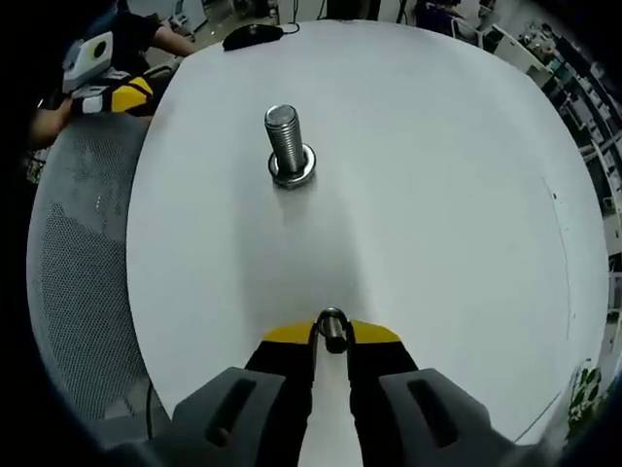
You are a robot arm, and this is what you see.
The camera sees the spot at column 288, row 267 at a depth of 14.1cm.
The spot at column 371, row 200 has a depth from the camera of 15.1cm.
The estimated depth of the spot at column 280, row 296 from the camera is 13.6cm.
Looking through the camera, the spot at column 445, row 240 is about 14.3cm away.
